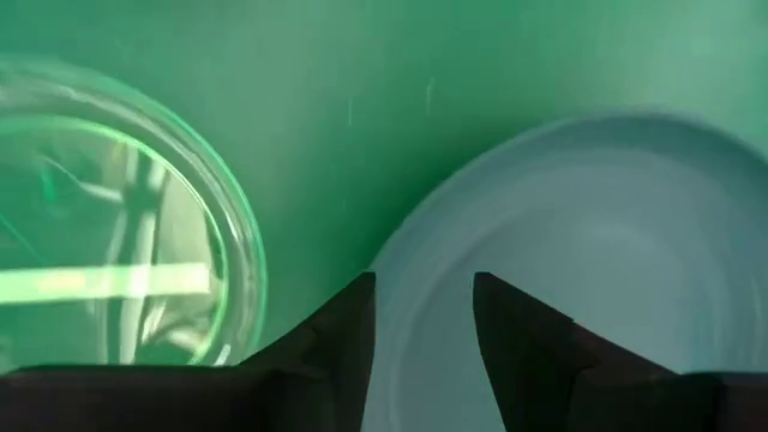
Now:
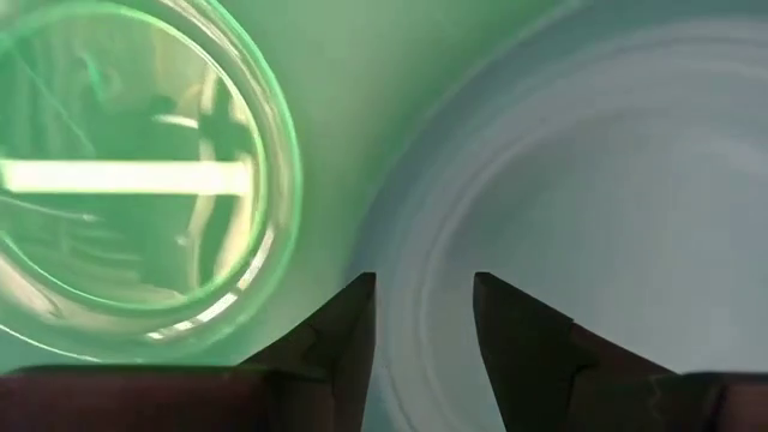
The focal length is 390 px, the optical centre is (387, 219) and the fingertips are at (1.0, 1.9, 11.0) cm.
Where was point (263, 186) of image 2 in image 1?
[223, 290]
